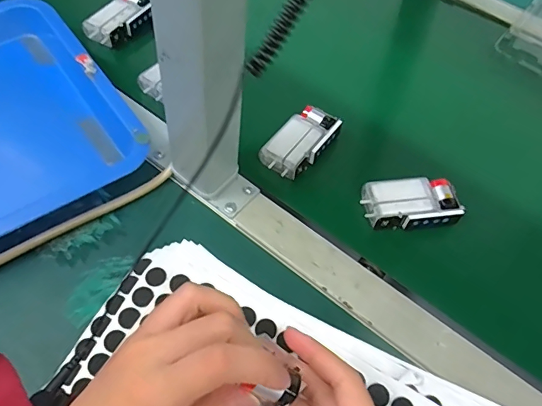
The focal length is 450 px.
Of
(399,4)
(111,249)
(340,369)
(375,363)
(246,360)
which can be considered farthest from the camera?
(399,4)

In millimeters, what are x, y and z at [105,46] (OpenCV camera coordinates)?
(-181, -171, 493)

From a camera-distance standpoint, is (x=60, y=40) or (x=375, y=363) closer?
(x=375, y=363)

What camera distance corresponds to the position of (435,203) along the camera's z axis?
0.385m

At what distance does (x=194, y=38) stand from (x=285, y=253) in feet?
0.611

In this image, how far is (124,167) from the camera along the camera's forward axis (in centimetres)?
36.9

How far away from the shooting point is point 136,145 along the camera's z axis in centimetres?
37.7

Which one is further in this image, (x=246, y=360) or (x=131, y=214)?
(x=131, y=214)

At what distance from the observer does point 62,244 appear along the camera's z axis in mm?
356

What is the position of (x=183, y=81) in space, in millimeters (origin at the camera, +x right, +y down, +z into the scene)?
(-56, -77, 287)

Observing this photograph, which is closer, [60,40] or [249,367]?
[249,367]

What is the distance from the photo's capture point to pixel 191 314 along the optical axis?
9.09 inches

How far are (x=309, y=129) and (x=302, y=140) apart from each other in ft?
0.048

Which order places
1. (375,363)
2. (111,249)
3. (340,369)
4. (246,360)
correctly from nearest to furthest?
(246,360)
(340,369)
(375,363)
(111,249)

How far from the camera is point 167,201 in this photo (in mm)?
385

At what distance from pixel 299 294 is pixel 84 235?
17.9 centimetres

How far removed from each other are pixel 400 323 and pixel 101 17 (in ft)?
1.414

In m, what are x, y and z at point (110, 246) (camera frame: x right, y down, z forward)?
(-0.129, 0.035, 0.362)

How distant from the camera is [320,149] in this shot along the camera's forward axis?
41.9cm

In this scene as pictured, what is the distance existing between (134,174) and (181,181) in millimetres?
40

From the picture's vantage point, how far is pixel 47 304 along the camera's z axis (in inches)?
13.22

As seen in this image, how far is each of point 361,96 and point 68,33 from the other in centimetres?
49.5

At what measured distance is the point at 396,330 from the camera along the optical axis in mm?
341
